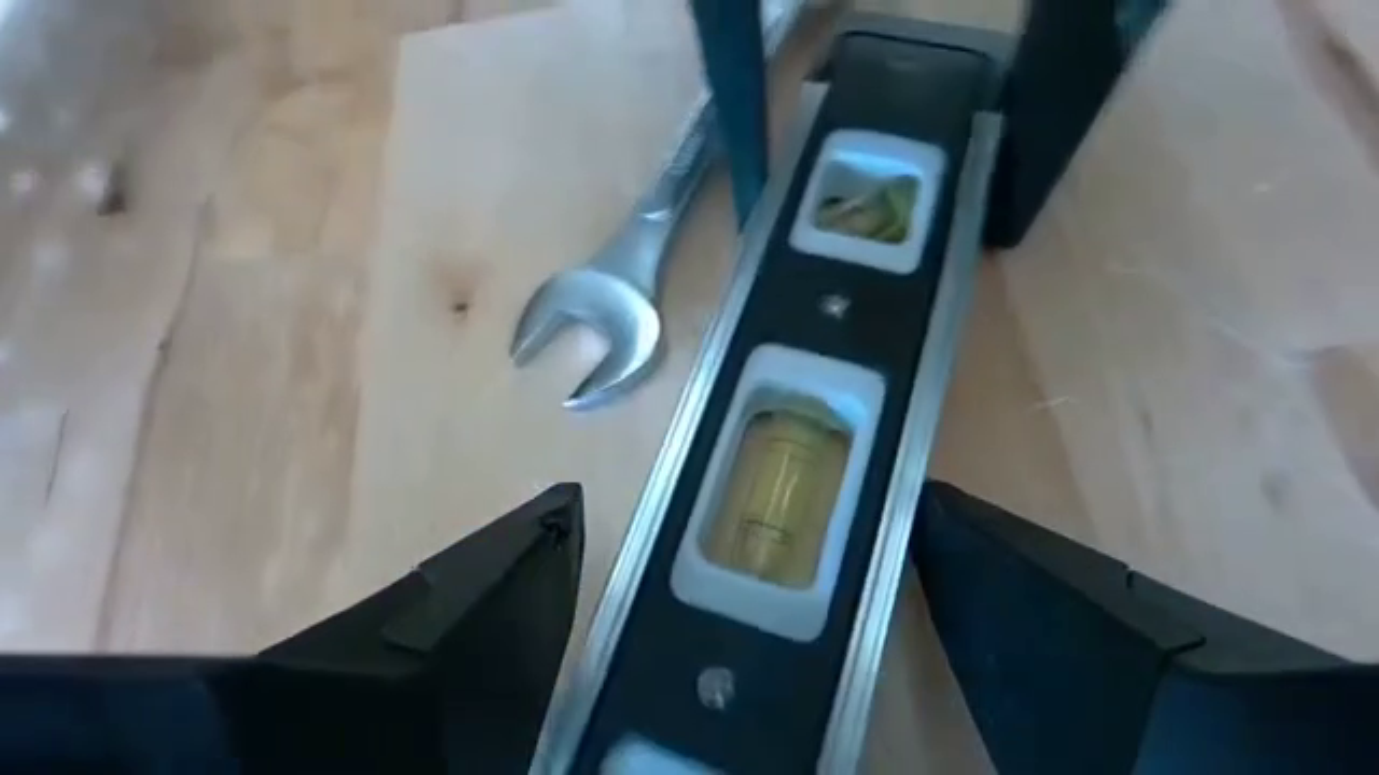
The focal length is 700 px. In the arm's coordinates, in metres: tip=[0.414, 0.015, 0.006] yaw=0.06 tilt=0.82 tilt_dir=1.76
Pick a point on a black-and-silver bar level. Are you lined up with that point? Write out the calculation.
Black-and-silver bar level: pixel (787, 461)
Where the gripper would land if lowered vertically: (759, 519)
Gap right in the picture ≈ 0.005 m
Gap up in the picture ≈ 0.010 m
Picture right, in the arm's axes = (cos(yaw), sin(yaw)) = (cos(0.06), sin(0.06)) = (0.998, 0.060)
Picture up, in the arm's axes = (-sin(yaw), cos(yaw)) = (-0.060, 0.998)
Move = gap right * picture right + gap up * picture up = 0.005 * (0.998, 0.060) + 0.010 * (-0.060, 0.998) = (0.004, 0.010) m
Goal = tip + move = (0.414, 0.015) + (0.004, 0.010) = (0.418, 0.025) m
Distance to move = sqrt(0.004^2 + 0.010^2) = 0.011 m
Lined up (within 0.02 m)? 0.011 < 0.02, so yes
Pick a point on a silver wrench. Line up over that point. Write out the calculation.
Silver wrench: pixel (615, 304)
Where the gripper would land if lowered vertically: (759, 519)
Gap right in the picture ≈ -0.028 m
Gap up in the picture ≈ 0.047 m
Picture right, in the arm's axes = (cos(yaw), sin(yaw)) = (cos(0.06), sin(0.06)) = (0.998, 0.060)
Picture up, in the arm's axes = (-sin(yaw), cos(yaw)) = (-0.060, 0.998)
Move = gap right * picture right + gap up * picture up = -0.028 * (0.998, 0.060) + 0.047 * (-0.060, 0.998) = (-0.031, 0.045) m
Goal = tip + move = (0.414, 0.015) + (-0.031, 0.045) = (0.383, 0.060) m
Distance to move = sqrt((-0.031)^2 + 0.045^2) = 0.055 m
Lined up before moving (within 0.02 m)? 0.055 >= 0.02, so no
